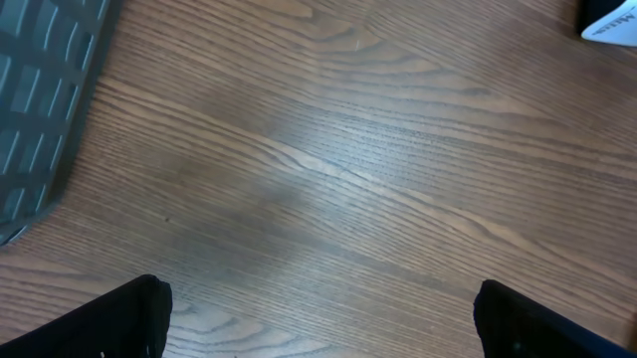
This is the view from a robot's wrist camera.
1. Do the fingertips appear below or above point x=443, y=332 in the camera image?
Above.
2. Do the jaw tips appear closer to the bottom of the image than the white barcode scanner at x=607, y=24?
Yes.
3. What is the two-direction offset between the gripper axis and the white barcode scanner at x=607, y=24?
Right by 265 mm, up by 71 mm.
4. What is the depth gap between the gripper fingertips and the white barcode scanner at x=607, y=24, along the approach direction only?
Roughly 258 mm.
